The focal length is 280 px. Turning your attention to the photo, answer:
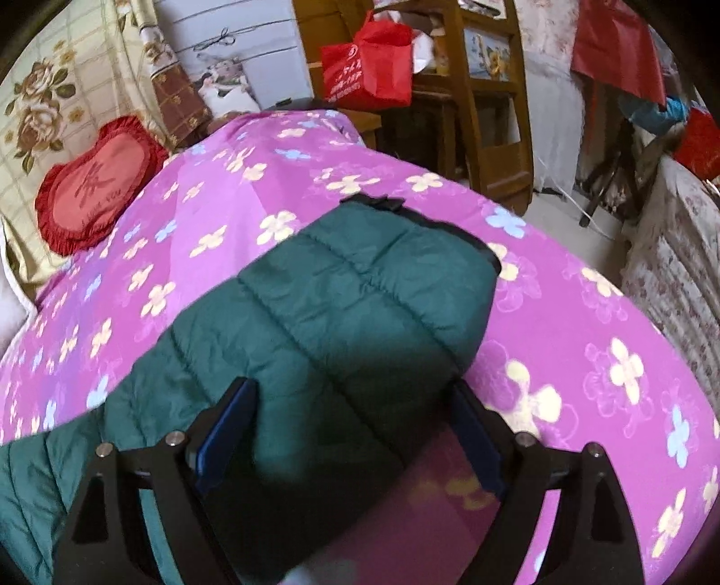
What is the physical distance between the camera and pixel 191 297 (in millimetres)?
194

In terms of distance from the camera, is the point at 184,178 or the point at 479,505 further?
the point at 184,178

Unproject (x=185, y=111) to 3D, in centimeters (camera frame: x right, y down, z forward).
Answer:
(-40.1, -48.4, 46.2)

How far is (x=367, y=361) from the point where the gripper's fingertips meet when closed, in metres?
0.025

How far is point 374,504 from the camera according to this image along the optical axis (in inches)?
3.60

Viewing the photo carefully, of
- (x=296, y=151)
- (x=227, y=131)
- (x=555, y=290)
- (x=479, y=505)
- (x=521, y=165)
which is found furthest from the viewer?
(x=521, y=165)

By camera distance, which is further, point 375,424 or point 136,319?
point 136,319

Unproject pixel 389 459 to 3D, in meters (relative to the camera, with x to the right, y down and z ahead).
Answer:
(0.016, 0.058, 0.093)

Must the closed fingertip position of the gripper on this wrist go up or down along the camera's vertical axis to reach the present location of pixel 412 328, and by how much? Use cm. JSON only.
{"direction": "up", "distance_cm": 2.8}

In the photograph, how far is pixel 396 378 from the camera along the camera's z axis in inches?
4.16

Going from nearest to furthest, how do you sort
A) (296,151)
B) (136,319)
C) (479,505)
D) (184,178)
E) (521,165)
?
(479,505), (136,319), (296,151), (184,178), (521,165)

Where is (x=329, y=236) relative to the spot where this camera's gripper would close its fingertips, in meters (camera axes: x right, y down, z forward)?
(-0.011, -0.077, 0.024)

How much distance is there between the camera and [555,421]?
9.7 cm

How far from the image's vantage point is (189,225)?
10.78 inches

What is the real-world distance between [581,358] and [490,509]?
0.096 metres

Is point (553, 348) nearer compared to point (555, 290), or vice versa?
point (553, 348)

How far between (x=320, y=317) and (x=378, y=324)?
0.026m

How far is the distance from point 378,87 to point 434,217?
598 mm

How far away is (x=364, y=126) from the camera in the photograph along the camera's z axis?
0.616 metres

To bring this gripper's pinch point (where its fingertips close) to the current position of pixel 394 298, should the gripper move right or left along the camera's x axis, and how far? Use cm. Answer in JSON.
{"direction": "right", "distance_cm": 2.0}

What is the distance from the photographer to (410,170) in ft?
0.878

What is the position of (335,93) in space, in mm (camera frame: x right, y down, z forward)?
(-38, -684, 684)

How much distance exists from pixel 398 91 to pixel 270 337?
734mm

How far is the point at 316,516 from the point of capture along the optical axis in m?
0.083

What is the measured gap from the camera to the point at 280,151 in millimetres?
312

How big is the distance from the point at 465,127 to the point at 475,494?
786mm

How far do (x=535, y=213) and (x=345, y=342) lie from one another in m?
1.183
